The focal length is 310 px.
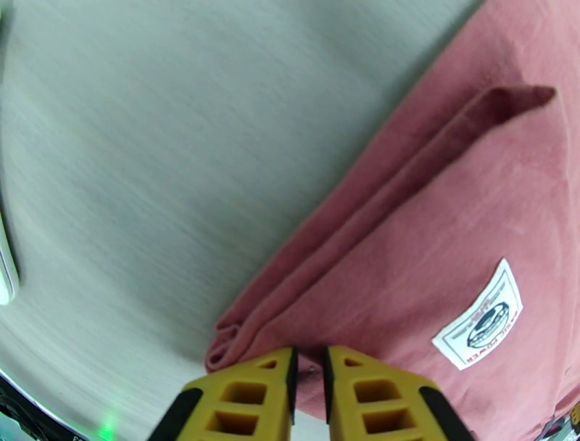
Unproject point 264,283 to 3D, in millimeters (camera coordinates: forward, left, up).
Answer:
(80, 9, -18)

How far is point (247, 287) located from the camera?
81mm

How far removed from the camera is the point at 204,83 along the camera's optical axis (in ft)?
0.209

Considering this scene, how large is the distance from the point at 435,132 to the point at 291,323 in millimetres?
65

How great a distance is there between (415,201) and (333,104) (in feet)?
0.108

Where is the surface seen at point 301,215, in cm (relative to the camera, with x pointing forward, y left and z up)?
(7.8, 0.0, 0.0)

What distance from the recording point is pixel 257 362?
0.076 m

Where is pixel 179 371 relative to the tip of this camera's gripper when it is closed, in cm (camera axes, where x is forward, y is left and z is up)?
(0.0, 4.5, -0.7)

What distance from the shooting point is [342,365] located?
74 mm

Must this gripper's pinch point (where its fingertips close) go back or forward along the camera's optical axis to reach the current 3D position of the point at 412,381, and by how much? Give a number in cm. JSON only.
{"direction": "back", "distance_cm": 2.7}

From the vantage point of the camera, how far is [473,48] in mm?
66

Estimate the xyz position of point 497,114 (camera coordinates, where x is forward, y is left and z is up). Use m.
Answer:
(0.073, -0.060, 0.030)

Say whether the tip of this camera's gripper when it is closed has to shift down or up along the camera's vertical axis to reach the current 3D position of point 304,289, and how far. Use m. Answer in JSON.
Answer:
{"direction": "up", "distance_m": 0.029}

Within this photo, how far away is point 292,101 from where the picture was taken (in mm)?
69

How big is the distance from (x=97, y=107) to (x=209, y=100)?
0.031 m

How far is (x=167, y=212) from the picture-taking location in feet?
0.238

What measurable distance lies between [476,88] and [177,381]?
0.456 feet

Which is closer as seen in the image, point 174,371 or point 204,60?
point 204,60

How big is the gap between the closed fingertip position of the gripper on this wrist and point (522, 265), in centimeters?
8.9

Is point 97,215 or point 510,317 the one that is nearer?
point 97,215

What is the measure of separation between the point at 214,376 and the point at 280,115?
67mm

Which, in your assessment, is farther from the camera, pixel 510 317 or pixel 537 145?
pixel 510 317

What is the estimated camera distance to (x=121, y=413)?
98 mm

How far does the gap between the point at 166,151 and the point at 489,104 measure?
0.089m

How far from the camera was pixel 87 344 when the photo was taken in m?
0.083
